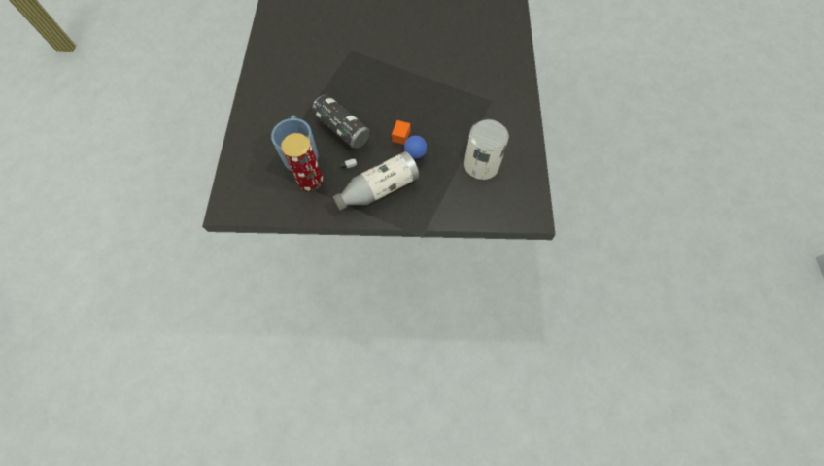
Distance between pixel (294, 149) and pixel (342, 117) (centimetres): 17.3 cm
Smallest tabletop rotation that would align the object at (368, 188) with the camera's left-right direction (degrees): 31 degrees
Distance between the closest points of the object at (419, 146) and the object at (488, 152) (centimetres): 8.3 cm
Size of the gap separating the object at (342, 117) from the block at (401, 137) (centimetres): 4.8 cm
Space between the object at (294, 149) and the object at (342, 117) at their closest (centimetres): 8.4 cm
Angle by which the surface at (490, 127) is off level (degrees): 0 degrees
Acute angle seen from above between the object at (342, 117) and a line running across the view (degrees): 44 degrees
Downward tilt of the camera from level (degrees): 65 degrees
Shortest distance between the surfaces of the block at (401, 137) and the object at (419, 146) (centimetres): 0.9 cm
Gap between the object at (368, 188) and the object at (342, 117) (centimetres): 7.7 cm
